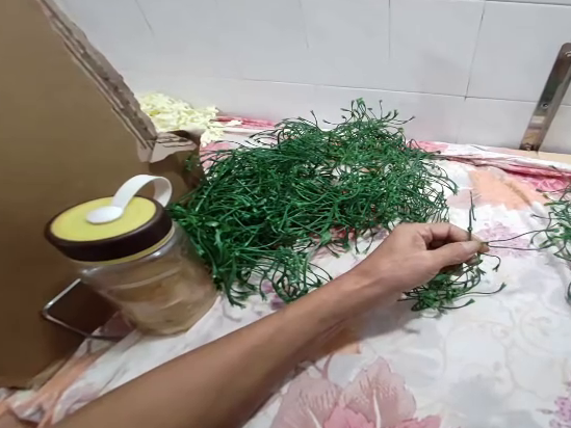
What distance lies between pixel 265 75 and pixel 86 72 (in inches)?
15.17

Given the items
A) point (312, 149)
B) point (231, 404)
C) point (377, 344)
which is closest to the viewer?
point (231, 404)

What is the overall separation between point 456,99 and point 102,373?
65.3 cm

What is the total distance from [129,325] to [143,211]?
20.3 cm

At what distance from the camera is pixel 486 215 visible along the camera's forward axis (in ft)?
1.397

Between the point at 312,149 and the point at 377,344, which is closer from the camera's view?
the point at 377,344

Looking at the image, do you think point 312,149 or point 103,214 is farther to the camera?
point 312,149

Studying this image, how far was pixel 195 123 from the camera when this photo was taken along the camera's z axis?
2.471 ft

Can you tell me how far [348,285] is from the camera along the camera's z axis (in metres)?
0.288

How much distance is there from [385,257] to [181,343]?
8.96 inches

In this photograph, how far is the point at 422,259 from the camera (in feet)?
0.897

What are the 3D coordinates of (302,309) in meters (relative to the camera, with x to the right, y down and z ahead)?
(0.016, 0.099, 0.293)

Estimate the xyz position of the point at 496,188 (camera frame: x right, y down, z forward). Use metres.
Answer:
(0.325, -0.049, 0.461)

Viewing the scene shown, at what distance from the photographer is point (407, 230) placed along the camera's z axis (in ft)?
1.006

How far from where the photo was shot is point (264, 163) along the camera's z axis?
481 millimetres

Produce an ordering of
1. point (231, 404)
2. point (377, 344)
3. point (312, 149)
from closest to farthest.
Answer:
point (231, 404), point (377, 344), point (312, 149)

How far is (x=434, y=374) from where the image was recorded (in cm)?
30.2

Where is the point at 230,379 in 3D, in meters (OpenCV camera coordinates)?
(-0.032, 0.154, 0.292)

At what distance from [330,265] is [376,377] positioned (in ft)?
0.536

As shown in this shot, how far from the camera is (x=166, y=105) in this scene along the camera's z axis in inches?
31.55

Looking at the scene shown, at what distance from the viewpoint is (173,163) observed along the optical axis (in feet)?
1.558

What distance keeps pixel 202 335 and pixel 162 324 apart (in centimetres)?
3.8
